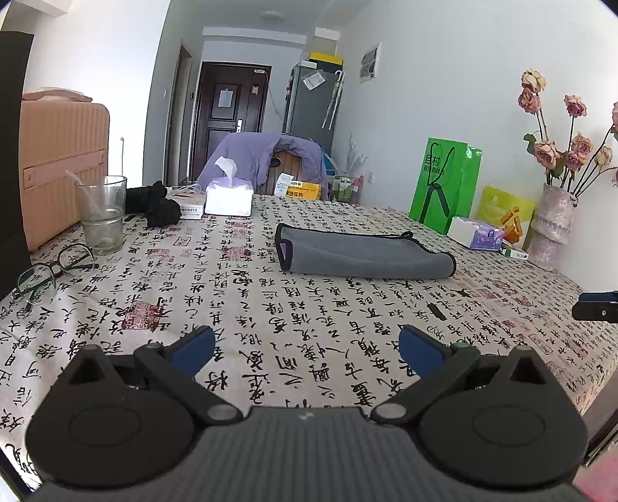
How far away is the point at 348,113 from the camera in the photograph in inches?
106.04

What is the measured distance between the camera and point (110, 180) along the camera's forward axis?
36.1 centimetres

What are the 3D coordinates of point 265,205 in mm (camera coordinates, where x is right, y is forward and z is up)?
(-108, 735, 134)

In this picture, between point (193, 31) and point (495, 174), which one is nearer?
point (495, 174)

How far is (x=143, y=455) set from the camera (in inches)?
1.53

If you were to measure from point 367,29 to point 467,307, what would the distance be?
295.3 centimetres

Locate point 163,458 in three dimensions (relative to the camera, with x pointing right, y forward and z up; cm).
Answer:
(-2.7, 4.0, -3.8)

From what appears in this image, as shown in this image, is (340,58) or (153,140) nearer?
(153,140)

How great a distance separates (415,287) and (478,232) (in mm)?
371

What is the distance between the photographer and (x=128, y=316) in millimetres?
250

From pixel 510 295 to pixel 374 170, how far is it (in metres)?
1.824

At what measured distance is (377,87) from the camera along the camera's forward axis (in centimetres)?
201.6

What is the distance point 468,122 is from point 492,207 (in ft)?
1.712

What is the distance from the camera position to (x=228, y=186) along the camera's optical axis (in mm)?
588

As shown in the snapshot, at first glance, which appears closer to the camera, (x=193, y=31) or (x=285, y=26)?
(x=193, y=31)

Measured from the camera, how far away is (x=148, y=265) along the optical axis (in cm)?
35.4

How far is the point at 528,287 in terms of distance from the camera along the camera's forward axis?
0.491 m

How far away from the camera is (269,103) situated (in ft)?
14.480

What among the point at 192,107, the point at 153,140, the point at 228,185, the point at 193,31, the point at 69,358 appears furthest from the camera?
the point at 192,107

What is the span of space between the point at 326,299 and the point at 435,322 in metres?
0.142

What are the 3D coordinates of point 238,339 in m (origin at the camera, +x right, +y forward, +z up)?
(-0.064, 0.257, -0.077)

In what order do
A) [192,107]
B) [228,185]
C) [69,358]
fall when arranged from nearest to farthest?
[69,358]
[228,185]
[192,107]

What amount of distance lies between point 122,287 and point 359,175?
230.5cm
